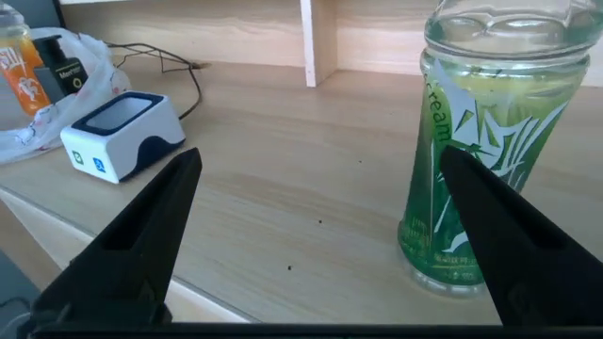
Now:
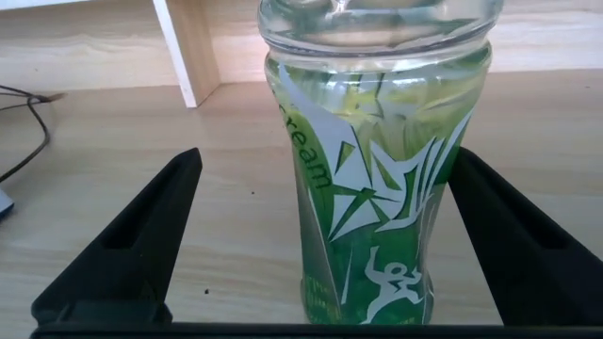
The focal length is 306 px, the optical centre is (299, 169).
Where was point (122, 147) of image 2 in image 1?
[256, 111]
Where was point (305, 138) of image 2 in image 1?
[440, 106]
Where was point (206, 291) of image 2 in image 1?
[320, 221]
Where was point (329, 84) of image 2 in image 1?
[464, 73]
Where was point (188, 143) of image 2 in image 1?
[308, 115]
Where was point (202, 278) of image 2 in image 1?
[316, 212]
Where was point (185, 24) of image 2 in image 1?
[319, 16]
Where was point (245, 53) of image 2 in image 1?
[363, 44]
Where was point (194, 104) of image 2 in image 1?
[314, 85]
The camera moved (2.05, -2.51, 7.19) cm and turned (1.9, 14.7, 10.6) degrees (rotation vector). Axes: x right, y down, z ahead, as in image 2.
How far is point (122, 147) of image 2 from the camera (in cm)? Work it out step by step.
Same point in image 1: (256, 111)
Lens distortion: small
Corrected for the turn = (256, 111) rotated by (-1.9, -14.7, -10.6) degrees = (162, 135)
Disparity in x = 162 - 122 = 40 px
Pixels from centre = 162 - 299 = -137 px
Depth = (focal length · move right - pixels from centre · move ahead) / disparity = (306 · 2.05 - (-137) · 7.19) / 40 = (627.3 - (-985.03)) / 40 = 1612.33 / 40 = 40.3 cm
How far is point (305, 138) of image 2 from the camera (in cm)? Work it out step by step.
Same point in image 1: (440, 106)
Lens distortion: small
Corrected for the turn = (440, 106) rotated by (-1.9, -14.7, -10.6) degrees = (341, 105)
Disparity in x = 341 - 305 = 36 px
Pixels from centre = 341 - 299 = 42 px
Depth = (focal length · move right - pixels from centre · move ahead) / disparity = (306 · 2.05 - 42 · 7.19) / 36 = (627.3 - 301.98) / 36 = 325.32 / 36 = 9.0 cm
